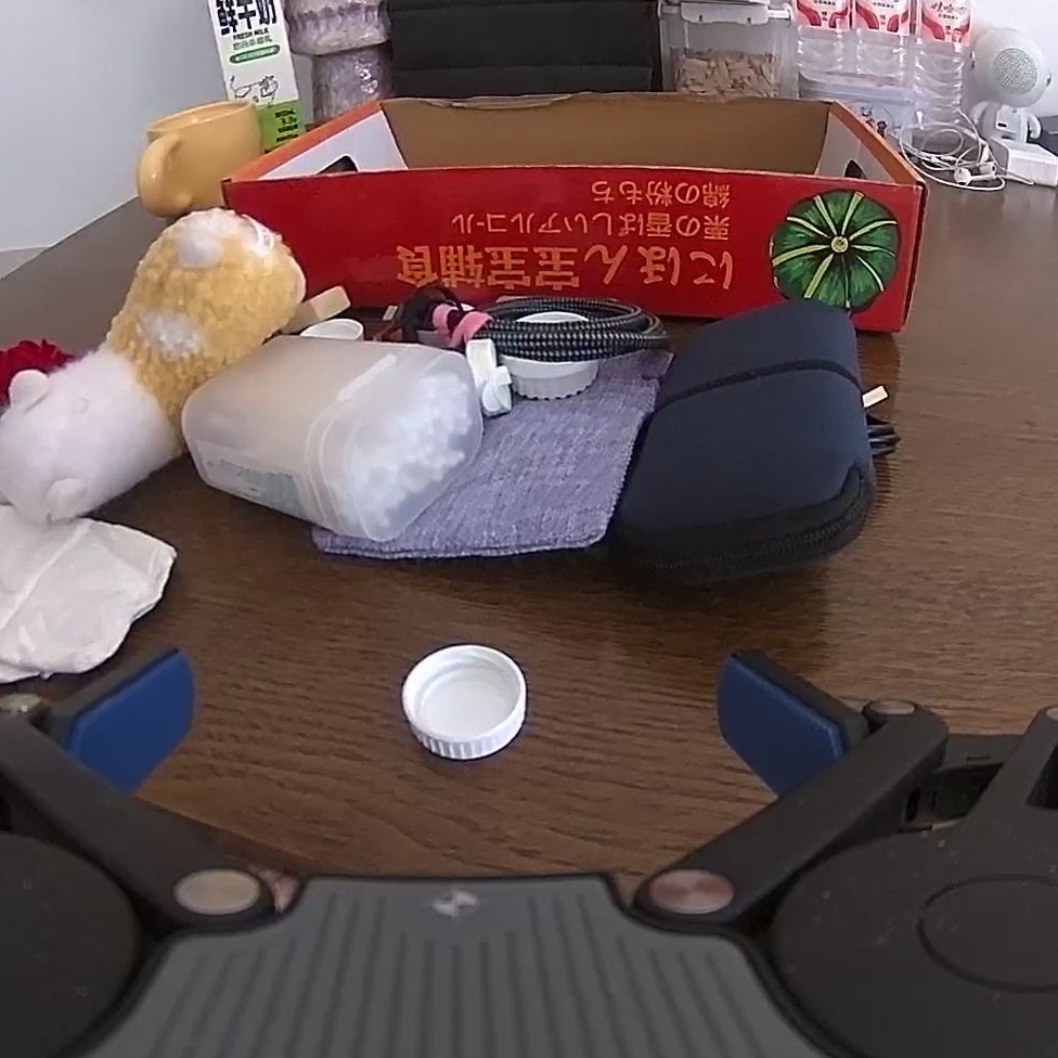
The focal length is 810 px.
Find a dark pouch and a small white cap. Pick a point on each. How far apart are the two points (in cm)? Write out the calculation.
Dark pouch: pixel (748, 477), depth ≈ 19.9 cm
Small white cap: pixel (465, 697), depth ≈ 19.2 cm
Gap in the image plane ≈ 9.1 cm
Depth gap = 19.9 − 19.2 = 0.7 cm
Total distance = √(gap in the image plane² + depth gap²) = √(9.1² + 0.7²) = 9.1 cm
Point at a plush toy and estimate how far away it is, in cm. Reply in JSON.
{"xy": [91, 428], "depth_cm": 25.4}
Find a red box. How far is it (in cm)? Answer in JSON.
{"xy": [670, 203], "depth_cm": 31.8}
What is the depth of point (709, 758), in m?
0.176
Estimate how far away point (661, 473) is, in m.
0.220
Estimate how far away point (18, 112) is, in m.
1.032
